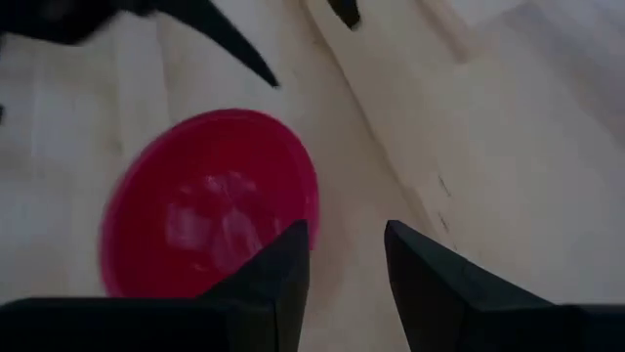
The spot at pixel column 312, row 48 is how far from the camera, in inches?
9.7 inches.

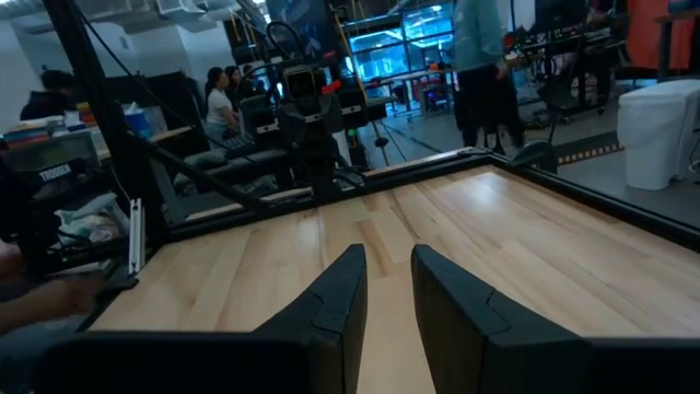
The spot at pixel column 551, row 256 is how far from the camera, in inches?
16.0 inches.

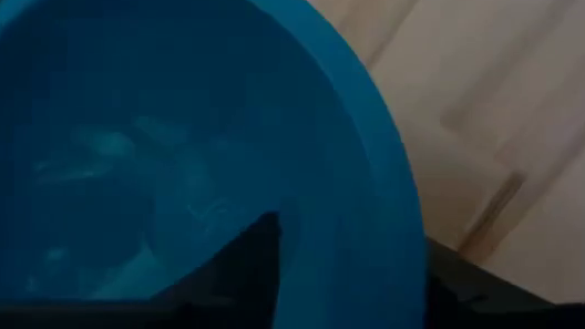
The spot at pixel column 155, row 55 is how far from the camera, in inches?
4.6 inches.

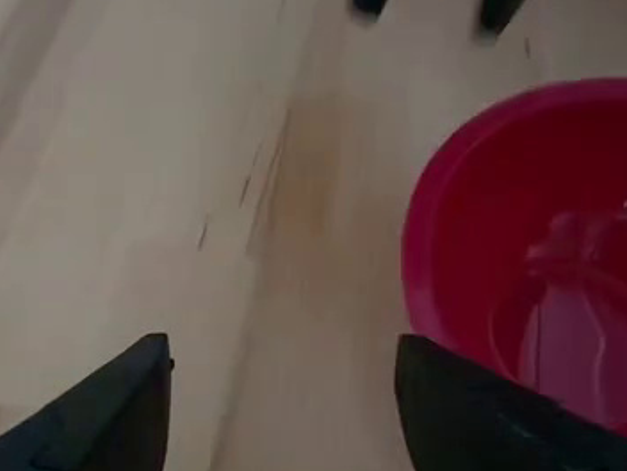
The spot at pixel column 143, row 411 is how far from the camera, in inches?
3.1 inches.

